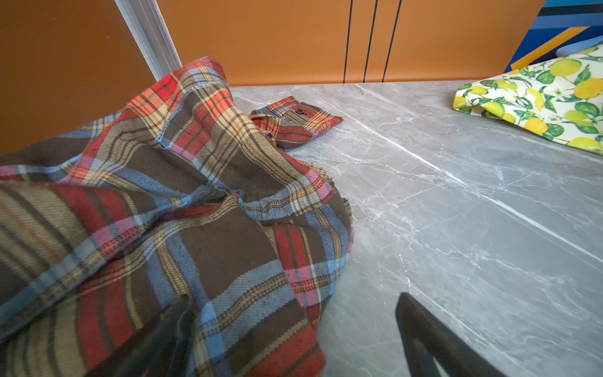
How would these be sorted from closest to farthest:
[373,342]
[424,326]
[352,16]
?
[424,326] < [373,342] < [352,16]

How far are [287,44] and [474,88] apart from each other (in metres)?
0.299

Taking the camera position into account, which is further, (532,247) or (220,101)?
(532,247)

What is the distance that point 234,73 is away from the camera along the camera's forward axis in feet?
1.404

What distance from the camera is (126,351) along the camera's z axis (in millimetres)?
64

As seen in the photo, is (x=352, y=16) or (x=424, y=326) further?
(x=352, y=16)

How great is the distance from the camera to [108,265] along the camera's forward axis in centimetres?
11.5

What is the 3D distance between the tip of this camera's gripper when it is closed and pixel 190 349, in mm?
47

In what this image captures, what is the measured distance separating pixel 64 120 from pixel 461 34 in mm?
589

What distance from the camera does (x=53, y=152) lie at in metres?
0.153

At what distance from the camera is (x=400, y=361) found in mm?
137

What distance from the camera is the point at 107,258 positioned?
0.363 ft

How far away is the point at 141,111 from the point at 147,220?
0.283ft

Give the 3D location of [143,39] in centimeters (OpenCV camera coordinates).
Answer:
(-26.3, -23.8, 36.6)

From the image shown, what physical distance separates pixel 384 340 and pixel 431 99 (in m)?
0.329

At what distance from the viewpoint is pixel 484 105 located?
27.2 cm

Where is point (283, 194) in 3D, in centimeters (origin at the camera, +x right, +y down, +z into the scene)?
(-0.9, 0.6, 14.7)

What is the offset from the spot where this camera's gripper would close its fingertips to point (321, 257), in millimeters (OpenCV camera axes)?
(17, -8, 38)

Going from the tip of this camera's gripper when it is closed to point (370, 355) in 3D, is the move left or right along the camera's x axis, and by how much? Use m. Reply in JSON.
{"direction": "right", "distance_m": 0.050}

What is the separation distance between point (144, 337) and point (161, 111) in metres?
0.145

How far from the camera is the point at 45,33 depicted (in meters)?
0.242

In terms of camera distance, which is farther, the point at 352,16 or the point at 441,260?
the point at 352,16

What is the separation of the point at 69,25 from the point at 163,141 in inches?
10.55

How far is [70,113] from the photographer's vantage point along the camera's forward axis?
0.268 metres

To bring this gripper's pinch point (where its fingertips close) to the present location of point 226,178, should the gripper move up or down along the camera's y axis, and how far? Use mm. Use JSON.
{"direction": "up", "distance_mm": 55}

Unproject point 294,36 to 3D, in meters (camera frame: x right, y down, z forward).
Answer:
(-0.002, -0.246, 0.373)

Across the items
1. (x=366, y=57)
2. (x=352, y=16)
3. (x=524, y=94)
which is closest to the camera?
(x=524, y=94)
